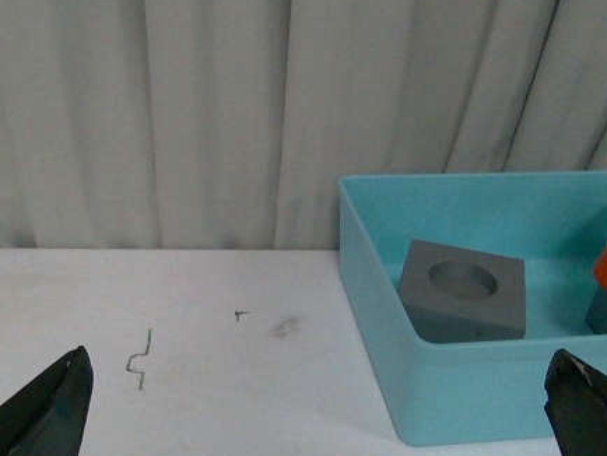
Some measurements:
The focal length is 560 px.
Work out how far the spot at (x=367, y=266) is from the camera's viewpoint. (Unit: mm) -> around 443 mm
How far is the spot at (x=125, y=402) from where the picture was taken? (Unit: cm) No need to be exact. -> around 41 cm
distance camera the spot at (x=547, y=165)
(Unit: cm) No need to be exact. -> around 57 cm
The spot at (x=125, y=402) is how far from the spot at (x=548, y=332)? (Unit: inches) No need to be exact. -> around 15 in
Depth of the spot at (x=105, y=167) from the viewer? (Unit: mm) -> around 524 mm
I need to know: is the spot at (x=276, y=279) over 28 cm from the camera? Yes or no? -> yes
